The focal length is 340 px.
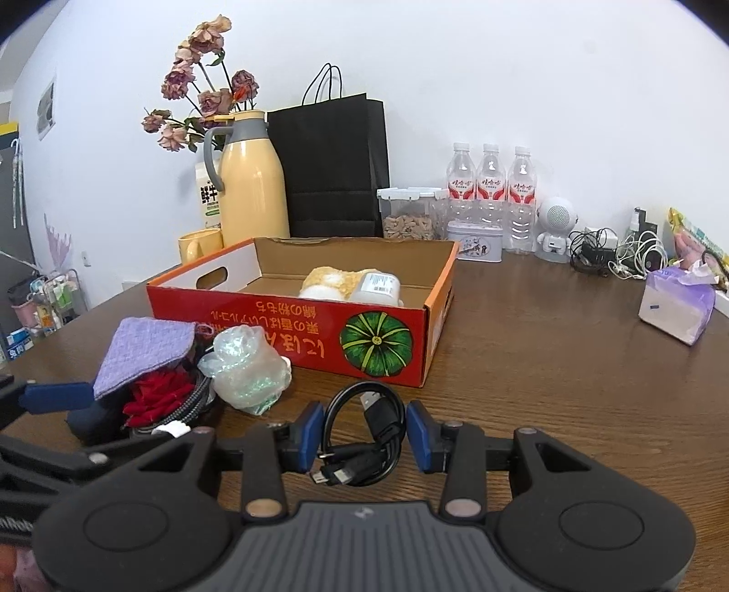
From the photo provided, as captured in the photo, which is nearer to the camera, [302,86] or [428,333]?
[428,333]

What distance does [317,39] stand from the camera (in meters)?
0.589

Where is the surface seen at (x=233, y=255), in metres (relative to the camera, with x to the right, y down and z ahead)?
(-0.203, -0.113, 0.484)

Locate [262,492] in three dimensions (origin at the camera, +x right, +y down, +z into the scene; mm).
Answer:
(-21, 33, 61)

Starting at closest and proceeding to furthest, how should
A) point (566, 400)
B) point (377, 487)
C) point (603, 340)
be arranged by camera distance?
point (377, 487) < point (566, 400) < point (603, 340)

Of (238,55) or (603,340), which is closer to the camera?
(603,340)

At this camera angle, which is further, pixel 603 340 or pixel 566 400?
pixel 603 340

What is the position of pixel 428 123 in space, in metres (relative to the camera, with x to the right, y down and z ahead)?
(0.136, -0.442, 0.622)

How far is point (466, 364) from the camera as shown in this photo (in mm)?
298

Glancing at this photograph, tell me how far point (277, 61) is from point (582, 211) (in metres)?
0.817

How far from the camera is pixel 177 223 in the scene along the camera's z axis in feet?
3.226

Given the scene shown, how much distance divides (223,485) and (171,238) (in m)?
1.110

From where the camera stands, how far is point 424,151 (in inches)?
25.86

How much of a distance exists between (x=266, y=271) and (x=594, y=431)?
51.2 centimetres

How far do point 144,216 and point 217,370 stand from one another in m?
1.168

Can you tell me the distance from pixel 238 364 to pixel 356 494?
0.118 m

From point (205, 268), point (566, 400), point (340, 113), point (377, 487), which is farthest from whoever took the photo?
point (340, 113)

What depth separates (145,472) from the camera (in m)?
0.059

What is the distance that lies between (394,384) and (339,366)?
4.9 centimetres

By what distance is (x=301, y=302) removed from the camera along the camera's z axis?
0.267 m

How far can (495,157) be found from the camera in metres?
0.594

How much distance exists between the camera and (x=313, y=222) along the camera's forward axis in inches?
27.65

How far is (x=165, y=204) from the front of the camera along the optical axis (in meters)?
0.966
